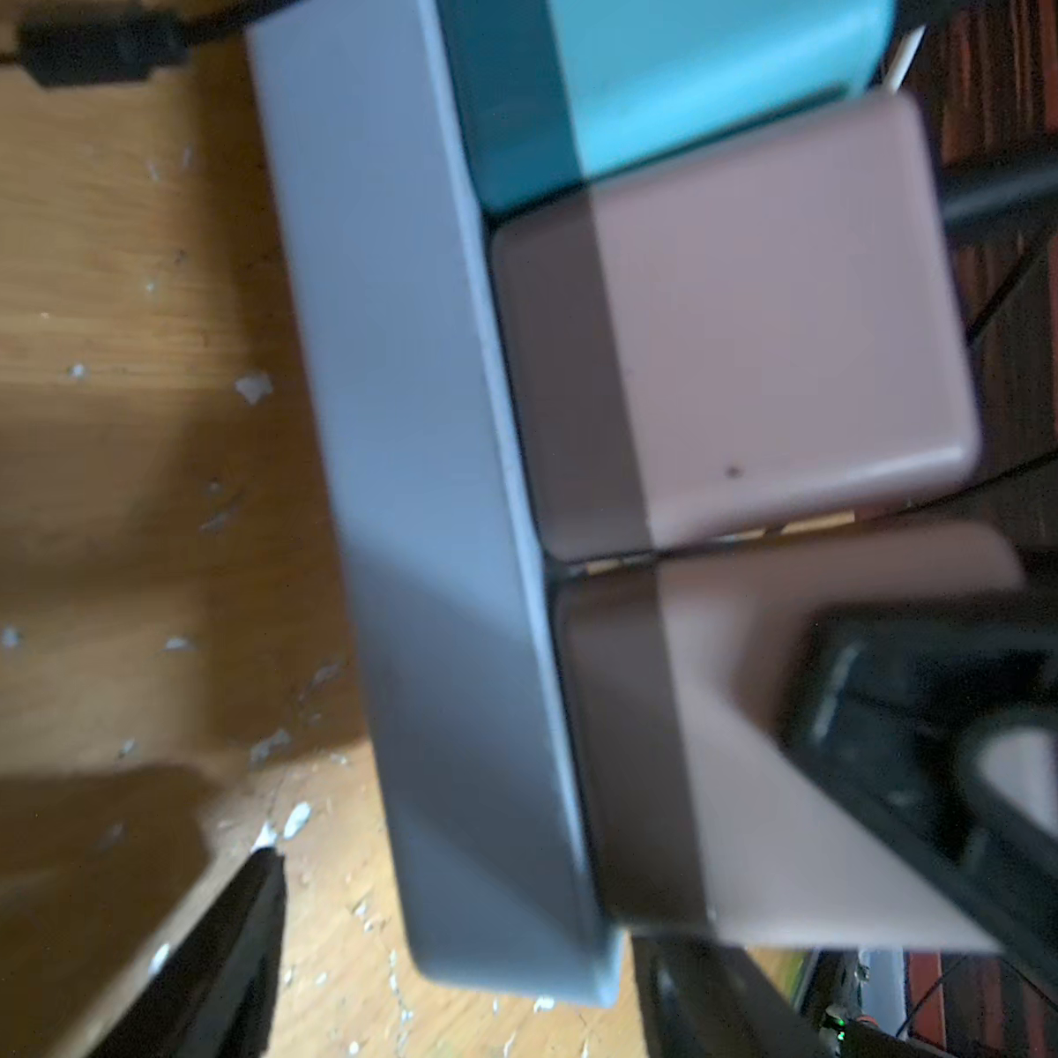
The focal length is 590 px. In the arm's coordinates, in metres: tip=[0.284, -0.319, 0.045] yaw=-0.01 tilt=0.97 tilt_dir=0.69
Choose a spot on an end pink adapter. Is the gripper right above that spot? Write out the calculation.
End pink adapter: at (750, 812)
Where the gripper would land: (316, 817)
Error right in the picture ~ 0.000 m
Error up in the picture ~ 0.019 m
Picture right, in the arm's axes = (cos(yaw), sin(yaw)) = (cos(-0.01), sin(-0.01)) = (1.000, -0.010)
Picture up, in the arm's axes = (-sin(yaw), cos(yaw)) = (0.010, 1.000)
Move = error right * picture right + error up * picture up = 0.000 * (1.000, -0.010) + 0.019 * (0.010, 1.000) = (0.000, 0.019) m
New position = tip + move = (0.284, -0.319) + (0.000, 0.019) = (0.284, -0.300) m
Distance to move = sqrt(0.000**2 + 0.019**2) = 0.019 m
Lined up (within 0.02 m)? 0.019 < 0.02, so yes
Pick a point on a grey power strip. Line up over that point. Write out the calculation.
Grey power strip: at (428, 550)
Where the gripper would land: (316, 817)
Error right in the picture ~ -0.019 m, after correcting for the viewing angle (in raw pixels, the point is right of the landing spot)
Error up in the picture ~ 0.046 m
Picture right, in the arm's axes = (cos(yaw), sin(yaw)) = (cos(-0.01), sin(-0.01)) = (1.000, -0.010)
Picture up, in the arm's axes = (-sin(yaw), cos(yaw)) = (0.010, 1.000)
Move = error right * picture right + error up * picture up = -0.019 * (1.000, -0.010) + 0.046 * (0.010, 1.000) = (-0.019, 0.046) m
New position = tip + move = (0.284, -0.319) + (-0.019, 0.046) = (0.265, -0.273) m
Distance to move = sqrt((-0.019)**2 + 0.046**2) = 0.050 m
Lined up to begin with (within 0.02 m)? 0.050 >= 0.02, so no
